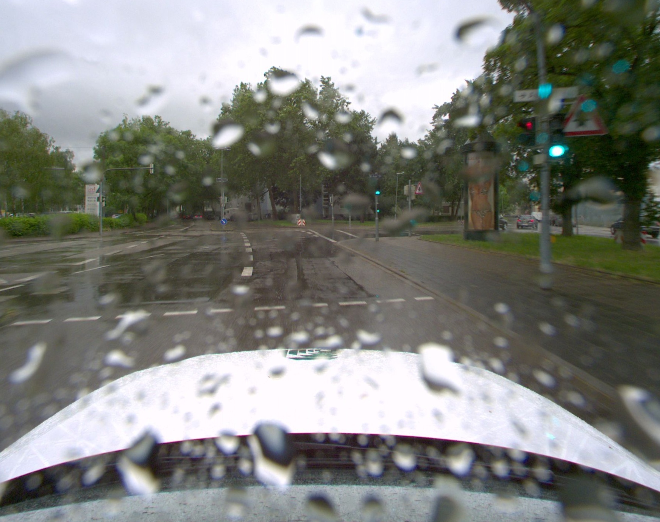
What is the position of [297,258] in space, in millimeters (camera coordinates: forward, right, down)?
(12447, -1148, -108)

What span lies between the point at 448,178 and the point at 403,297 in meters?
44.2

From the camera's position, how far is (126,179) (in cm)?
4838

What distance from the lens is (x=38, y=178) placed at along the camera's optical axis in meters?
38.7

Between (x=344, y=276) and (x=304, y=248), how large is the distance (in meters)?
34.2

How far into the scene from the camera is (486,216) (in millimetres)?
16561

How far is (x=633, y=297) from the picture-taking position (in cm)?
647

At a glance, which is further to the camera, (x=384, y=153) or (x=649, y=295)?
(x=384, y=153)

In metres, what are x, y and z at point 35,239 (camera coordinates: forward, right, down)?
(22.40, -19.14, -1.34)

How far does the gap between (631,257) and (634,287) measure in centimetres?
507

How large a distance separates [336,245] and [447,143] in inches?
1536

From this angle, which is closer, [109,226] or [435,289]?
[435,289]

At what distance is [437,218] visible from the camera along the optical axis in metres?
60.2

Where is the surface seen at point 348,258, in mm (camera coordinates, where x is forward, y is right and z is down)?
(12206, 561, -108)

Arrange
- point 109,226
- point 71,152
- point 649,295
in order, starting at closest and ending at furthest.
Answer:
point 649,295 < point 109,226 < point 71,152

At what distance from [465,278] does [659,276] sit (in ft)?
11.4

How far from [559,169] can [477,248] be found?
30.3 ft

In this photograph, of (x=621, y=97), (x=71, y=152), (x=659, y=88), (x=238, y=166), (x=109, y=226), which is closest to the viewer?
(x=659, y=88)

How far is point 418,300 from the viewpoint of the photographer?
6.64 meters

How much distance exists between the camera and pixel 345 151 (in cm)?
4673

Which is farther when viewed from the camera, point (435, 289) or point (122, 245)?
point (122, 245)

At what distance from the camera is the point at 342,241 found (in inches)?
745

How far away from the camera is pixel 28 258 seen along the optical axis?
904 inches
